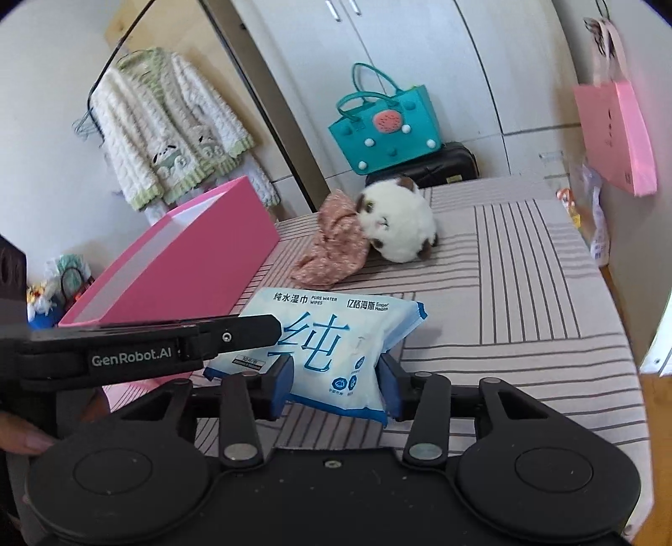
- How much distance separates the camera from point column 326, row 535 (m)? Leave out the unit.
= 0.037
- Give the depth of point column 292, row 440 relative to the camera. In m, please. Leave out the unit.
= 0.191
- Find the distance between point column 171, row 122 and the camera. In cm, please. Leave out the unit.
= 96.1
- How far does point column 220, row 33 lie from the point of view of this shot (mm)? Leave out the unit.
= 678
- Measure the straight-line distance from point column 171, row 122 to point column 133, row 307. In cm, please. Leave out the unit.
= 107.3
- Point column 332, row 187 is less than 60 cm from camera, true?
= no
